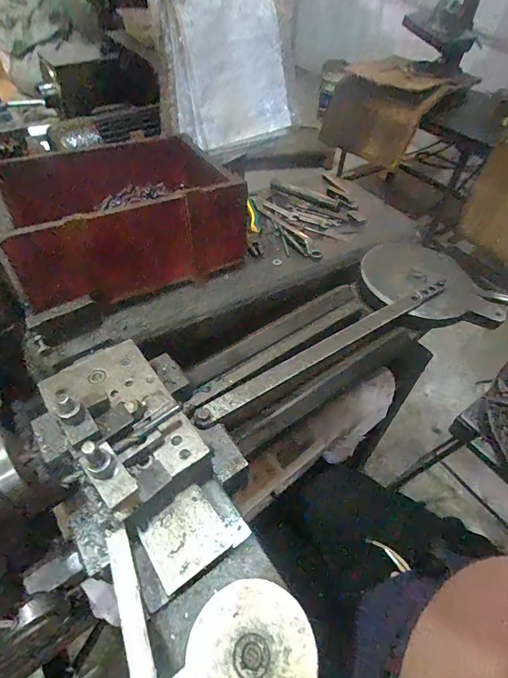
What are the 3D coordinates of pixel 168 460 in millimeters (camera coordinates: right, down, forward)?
(-82, 117, 354)

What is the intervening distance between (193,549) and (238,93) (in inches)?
32.24

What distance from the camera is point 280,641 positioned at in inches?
11.40

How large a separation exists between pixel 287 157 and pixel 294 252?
30.0 cm

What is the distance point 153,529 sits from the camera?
0.35 m

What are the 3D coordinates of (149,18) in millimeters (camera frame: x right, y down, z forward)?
(-185, -568, 654)

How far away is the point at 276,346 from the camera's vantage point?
1.863 feet

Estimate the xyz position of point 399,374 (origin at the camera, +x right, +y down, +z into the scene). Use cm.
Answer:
(26.6, 6.4, 67.5)

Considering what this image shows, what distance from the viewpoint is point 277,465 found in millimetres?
566

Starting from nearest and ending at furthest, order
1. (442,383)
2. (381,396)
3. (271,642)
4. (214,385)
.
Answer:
1. (271,642)
2. (214,385)
3. (381,396)
4. (442,383)

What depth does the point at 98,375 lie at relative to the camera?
0.41 m

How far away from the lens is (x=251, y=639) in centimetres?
29.1

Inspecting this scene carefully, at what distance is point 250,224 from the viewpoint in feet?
2.47

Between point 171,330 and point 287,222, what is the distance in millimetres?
368

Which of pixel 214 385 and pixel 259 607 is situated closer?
pixel 259 607

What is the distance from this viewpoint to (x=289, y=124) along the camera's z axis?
2.698ft

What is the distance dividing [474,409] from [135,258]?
0.65m

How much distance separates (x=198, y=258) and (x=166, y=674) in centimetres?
55.2

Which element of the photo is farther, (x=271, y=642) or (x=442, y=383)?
(x=442, y=383)

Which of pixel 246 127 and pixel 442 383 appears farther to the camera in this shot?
pixel 442 383

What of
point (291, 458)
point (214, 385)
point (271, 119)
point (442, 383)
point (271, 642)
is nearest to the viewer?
point (271, 642)

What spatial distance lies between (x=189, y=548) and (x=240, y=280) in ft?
1.49

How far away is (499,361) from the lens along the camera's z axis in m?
1.45
